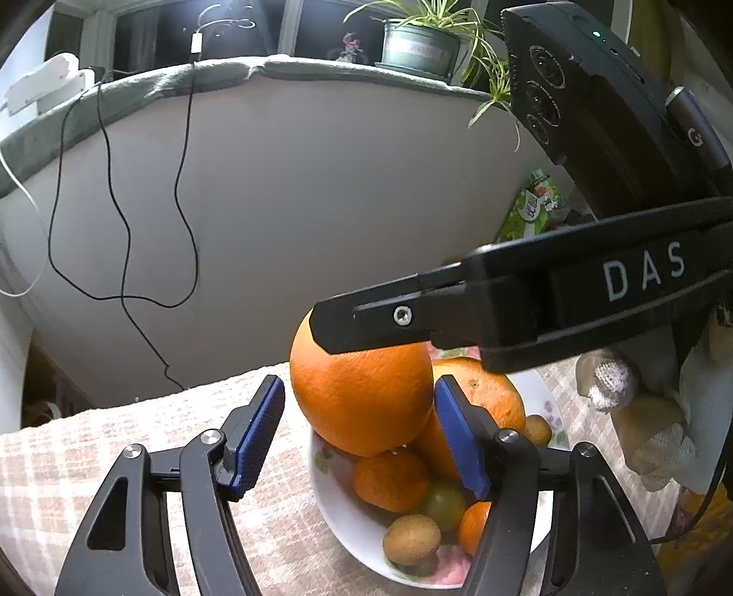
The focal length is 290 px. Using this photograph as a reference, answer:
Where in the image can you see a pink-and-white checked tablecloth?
(93, 458)

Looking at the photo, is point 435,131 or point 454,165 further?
point 454,165

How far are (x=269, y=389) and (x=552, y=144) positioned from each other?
166 mm

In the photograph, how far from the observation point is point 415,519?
0.102 m

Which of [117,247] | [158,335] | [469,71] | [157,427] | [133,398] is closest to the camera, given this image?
[157,427]

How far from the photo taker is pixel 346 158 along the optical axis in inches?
16.07

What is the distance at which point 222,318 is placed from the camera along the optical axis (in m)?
0.497

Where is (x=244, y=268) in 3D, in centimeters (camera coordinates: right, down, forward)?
(-20.6, -5.1, 45.3)

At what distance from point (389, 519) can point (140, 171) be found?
1.363 feet

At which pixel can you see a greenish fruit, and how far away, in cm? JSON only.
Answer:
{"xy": [444, 504], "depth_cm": 11.5}

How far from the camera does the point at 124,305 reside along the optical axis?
343 millimetres

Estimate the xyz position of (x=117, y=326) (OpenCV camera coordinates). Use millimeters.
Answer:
(-429, 45, 356)

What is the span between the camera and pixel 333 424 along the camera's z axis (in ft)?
0.341

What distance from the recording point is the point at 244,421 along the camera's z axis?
0.274 feet

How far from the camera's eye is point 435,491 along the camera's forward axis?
4.74 inches

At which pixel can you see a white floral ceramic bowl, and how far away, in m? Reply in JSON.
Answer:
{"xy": [347, 523], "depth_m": 0.107}

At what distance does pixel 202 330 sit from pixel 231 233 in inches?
8.41

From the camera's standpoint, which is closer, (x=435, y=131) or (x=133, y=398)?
(x=435, y=131)

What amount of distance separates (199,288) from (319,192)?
25.6 cm

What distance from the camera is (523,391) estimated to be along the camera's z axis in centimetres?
18.7
